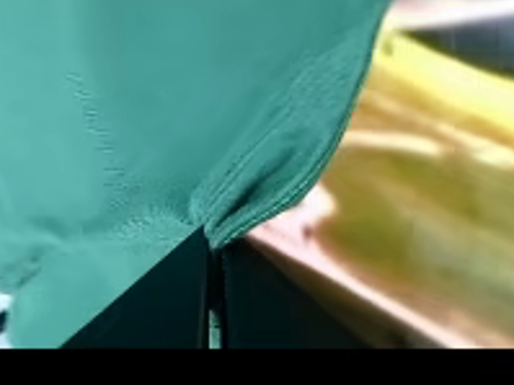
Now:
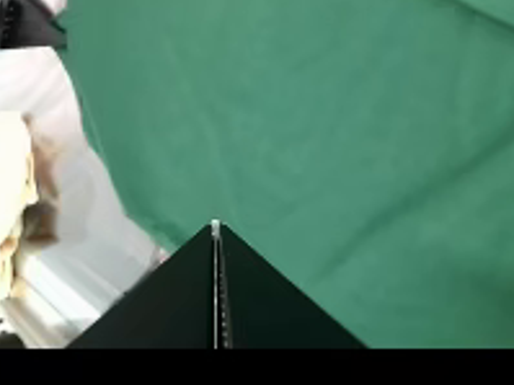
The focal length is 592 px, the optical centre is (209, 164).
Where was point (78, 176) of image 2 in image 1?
out of view
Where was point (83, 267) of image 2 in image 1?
out of view
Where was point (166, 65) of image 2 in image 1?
out of view
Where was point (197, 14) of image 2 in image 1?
out of view
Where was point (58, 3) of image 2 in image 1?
out of view
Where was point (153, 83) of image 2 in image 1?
out of view
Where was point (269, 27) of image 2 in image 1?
out of view
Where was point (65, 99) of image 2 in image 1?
out of view
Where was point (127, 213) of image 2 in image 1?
out of view
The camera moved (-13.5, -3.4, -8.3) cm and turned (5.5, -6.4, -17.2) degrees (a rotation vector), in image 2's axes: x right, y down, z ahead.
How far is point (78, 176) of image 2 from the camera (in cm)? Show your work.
Same point in image 1: out of view, so can't triangulate
Depth ≈ 72.3 cm
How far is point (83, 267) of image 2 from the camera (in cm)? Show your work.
Same point in image 1: out of view, so can't triangulate
Depth ≈ 72.0 cm
